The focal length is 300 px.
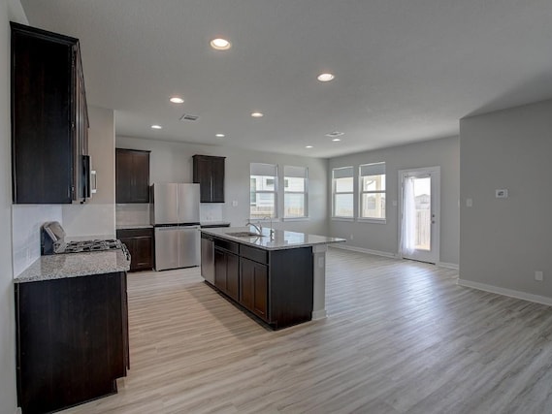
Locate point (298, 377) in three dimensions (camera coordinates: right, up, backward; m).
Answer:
(0.17, -1.33, -2.31)

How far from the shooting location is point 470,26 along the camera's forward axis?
2.23m

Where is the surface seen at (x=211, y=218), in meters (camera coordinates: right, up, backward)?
(-1.52, -0.28, -7.07)

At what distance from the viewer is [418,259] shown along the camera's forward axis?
6.75m

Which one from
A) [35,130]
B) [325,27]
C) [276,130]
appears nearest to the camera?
[35,130]

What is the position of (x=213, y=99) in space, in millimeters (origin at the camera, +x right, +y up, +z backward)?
(-805, 1398, -3861)

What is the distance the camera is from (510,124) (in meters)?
4.28

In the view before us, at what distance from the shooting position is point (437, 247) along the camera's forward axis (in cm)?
635

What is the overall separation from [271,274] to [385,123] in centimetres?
344

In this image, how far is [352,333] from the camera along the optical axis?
3100 millimetres

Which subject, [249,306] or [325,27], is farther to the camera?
[249,306]

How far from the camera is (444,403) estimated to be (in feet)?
6.58

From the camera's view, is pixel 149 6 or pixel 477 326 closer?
pixel 149 6

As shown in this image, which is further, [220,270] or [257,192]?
[257,192]

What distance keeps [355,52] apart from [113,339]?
3014 millimetres

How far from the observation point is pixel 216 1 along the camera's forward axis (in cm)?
197

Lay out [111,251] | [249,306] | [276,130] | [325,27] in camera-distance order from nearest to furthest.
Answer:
[325,27] → [111,251] → [249,306] → [276,130]

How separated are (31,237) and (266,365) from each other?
7.09ft

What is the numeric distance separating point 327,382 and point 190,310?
6.90 feet

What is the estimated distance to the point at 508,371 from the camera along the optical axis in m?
2.40

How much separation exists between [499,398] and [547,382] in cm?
54

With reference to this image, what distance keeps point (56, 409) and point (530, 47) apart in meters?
4.57

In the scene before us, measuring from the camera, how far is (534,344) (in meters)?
2.85
